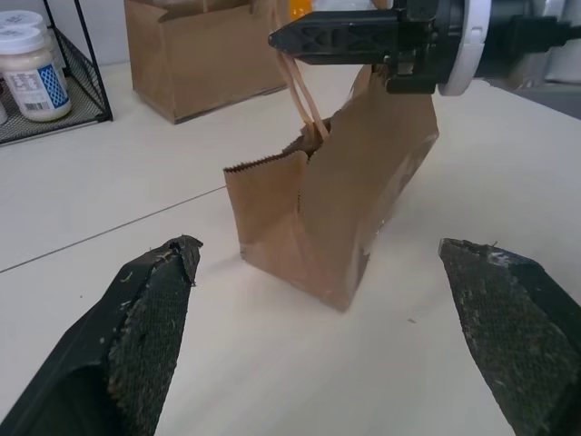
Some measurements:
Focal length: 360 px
1. farther from camera: pixel (479,305) than pixel (85,70)?
no
2. Find the distance between pixel (527,381) and the camera. A rough figure will do.
67 mm
3. closer to camera: pixel (258,245) or pixel (128,112)?
pixel (258,245)
4. i need the depth for pixel (555,72)
A rough figure will do.
177 mm
